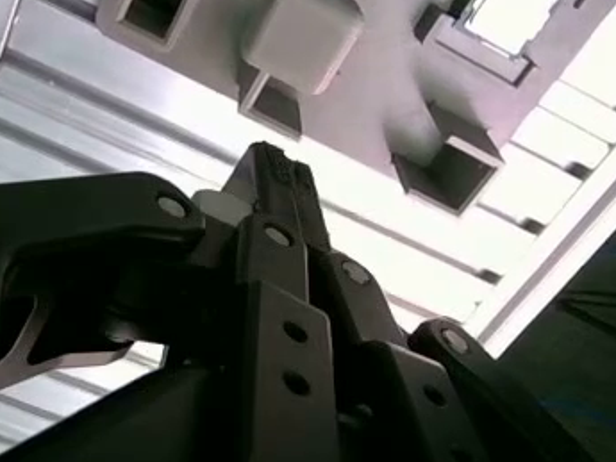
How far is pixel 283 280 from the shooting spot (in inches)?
4.30

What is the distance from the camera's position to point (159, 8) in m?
0.324

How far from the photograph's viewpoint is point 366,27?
349 millimetres

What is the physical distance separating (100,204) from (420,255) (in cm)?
33.9

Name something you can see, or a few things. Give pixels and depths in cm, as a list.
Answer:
- cpu (518, 6): 33.6 cm

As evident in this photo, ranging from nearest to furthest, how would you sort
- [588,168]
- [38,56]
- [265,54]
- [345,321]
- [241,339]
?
[241,339] < [345,321] < [265,54] < [38,56] < [588,168]

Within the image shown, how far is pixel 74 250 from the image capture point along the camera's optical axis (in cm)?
9.5

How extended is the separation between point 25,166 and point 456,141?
0.230 meters

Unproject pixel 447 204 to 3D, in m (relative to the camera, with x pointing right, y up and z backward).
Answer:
(0.068, 0.013, -0.364)

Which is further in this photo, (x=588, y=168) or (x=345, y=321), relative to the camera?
(x=588, y=168)

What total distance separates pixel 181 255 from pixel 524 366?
157.5cm

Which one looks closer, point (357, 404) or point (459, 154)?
point (357, 404)

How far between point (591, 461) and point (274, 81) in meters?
0.278

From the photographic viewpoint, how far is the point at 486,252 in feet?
1.417

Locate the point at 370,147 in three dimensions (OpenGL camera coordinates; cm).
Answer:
(3.2, 4.5, -38.4)

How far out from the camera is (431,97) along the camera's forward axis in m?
0.371

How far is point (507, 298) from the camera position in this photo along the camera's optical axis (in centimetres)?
45.0

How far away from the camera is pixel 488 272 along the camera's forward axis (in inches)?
17.38
